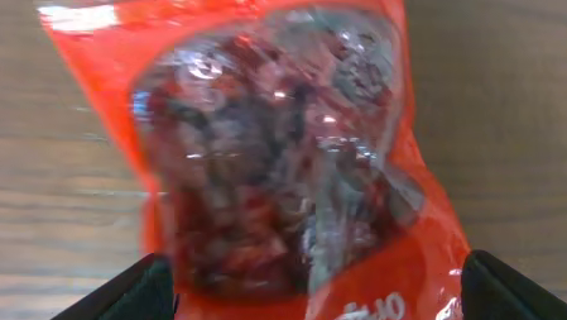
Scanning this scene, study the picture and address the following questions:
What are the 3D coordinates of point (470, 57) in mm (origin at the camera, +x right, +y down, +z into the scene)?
(73, -40, 153)

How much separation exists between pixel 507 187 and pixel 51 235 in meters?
0.16

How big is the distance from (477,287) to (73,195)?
0.400ft

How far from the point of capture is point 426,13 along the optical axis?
15.4cm

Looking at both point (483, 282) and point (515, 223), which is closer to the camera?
point (483, 282)

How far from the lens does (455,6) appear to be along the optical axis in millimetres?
156

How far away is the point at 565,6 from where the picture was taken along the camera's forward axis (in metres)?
0.16

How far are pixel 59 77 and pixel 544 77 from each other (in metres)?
0.18

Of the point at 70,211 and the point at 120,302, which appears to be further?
the point at 70,211

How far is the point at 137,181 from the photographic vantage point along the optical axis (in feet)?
0.46

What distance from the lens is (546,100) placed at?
15.3cm

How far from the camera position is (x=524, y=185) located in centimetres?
14.8

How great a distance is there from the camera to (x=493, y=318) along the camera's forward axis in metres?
0.08

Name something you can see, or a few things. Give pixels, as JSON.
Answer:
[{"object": "red packet", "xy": [278, 149]}]

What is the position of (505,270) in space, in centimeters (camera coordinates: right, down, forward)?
(4.4, 2.2, 7.9)

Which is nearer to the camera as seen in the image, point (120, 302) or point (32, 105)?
point (120, 302)

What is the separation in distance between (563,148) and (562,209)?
2.3 cm

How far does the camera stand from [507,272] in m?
0.08
